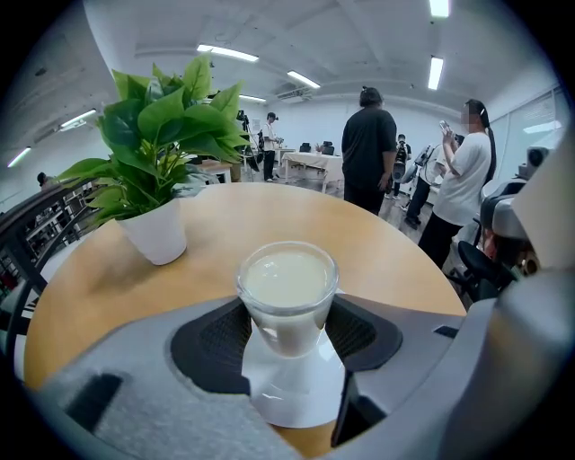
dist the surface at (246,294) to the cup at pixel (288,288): 2 centimetres
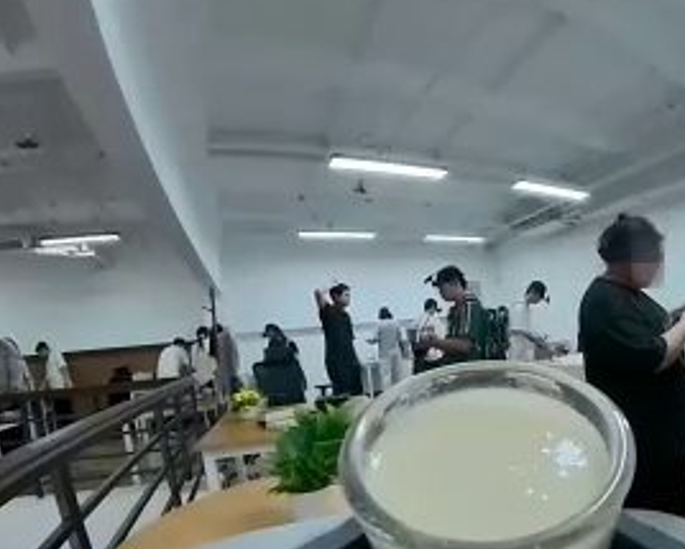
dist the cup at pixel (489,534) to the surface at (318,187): 600 centimetres
